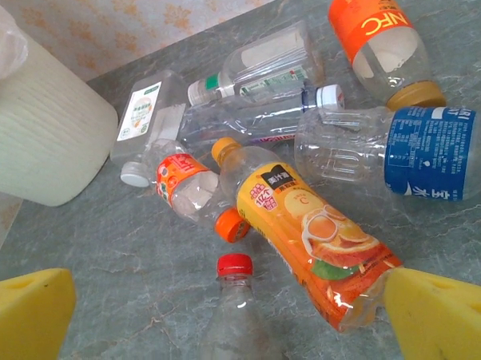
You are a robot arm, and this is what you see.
### Between the orange-juice bottle at x=313, y=240 and the blue-label bottle at x=405, y=148, which would max() with key set to pixel x return, the blue-label bottle at x=405, y=148 or the orange-juice bottle at x=313, y=240?
the blue-label bottle

### Which side of the blue-label bottle at x=405, y=148 do I nudge, left or right, so it ends up farther from the middle of the image?
left

### Which way would a fan aimed from the white-label bottle at x=145, y=112 at the orange-juice bottle at x=313, y=240 push the air, right or left as seen by the camera?
right

### From the camera's view, which side of the gripper, right or left, is opposite the side the white-label bottle at x=145, y=112 is on?
right

### If pixels are streamed from the bottom row upward, does the orange-juice bottle at x=313, y=240 arrive before the orange NFC bottle at x=373, y=33?
yes

